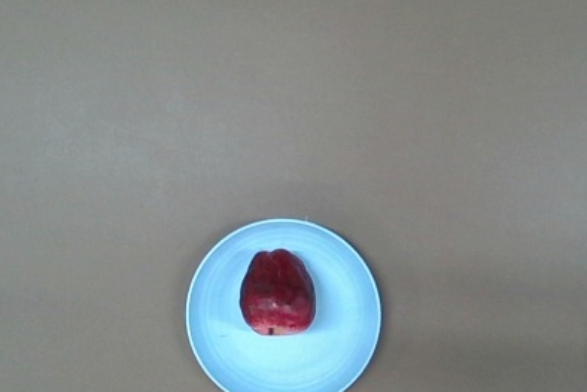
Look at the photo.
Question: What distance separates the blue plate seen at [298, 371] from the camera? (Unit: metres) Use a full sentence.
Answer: Looking through the camera, the blue plate seen at [298, 371] is about 0.611 metres away.

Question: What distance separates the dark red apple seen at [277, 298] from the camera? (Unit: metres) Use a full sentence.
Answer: Looking through the camera, the dark red apple seen at [277, 298] is about 0.538 metres away.

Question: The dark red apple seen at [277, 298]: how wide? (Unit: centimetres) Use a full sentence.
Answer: The true width of the dark red apple seen at [277, 298] is 6.9 centimetres.

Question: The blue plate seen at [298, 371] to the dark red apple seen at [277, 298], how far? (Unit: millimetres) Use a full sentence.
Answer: Between the blue plate seen at [298, 371] and the dark red apple seen at [277, 298], the distance is 112 millimetres.

